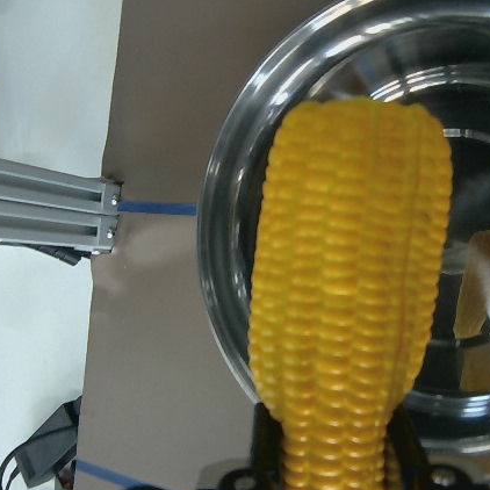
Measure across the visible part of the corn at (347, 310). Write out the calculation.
True size: about 4.6 cm
Edge pixels: (251, 298), (432, 322)
Apparent size = sqrt((432 - 251)^2 + (322 - 298)^2) = 183 px
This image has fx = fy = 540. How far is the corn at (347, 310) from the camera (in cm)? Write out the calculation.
Distance = focal length * true size / apparent size = 540 * 4.6 / 183 = 13.6 cm
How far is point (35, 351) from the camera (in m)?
0.65
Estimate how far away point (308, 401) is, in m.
0.13
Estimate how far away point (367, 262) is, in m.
0.12
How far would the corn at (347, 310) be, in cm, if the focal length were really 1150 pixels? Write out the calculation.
Distance = focal length * true size / apparent size = 1150 * 4.6 / 183 = 28.9 cm
